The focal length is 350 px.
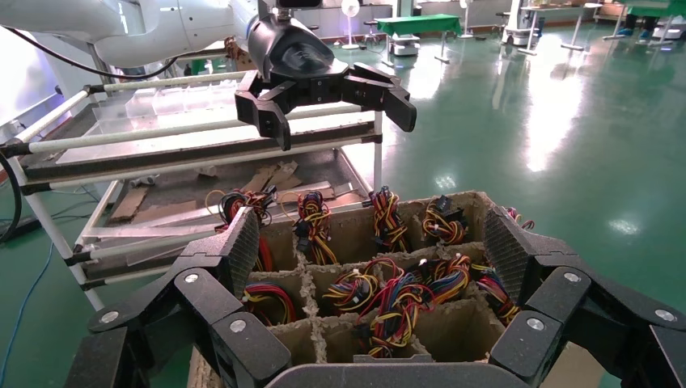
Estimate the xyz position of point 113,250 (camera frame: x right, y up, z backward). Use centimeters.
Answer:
(-75.8, -17.1, -114.6)

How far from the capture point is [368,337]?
0.371 m

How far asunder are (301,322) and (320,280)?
0.236 feet

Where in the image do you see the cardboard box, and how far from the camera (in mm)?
(357,220), 514 mm

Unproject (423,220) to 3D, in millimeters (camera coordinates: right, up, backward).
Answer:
(115, -33, -520)

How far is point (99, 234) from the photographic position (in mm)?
1223

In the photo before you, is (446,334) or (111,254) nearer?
(446,334)

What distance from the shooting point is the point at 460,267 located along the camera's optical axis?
401mm

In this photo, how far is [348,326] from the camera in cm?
37.9

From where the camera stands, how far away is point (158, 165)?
1.062m

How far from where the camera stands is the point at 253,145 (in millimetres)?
1159

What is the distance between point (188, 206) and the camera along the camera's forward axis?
147.1 centimetres

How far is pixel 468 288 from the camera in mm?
409

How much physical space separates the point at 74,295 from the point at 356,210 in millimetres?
1627

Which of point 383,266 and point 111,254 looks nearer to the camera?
point 383,266

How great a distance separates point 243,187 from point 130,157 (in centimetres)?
59.5

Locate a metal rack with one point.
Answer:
[162, 146]

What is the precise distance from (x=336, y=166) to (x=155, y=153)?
0.863 m

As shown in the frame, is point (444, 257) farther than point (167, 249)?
No
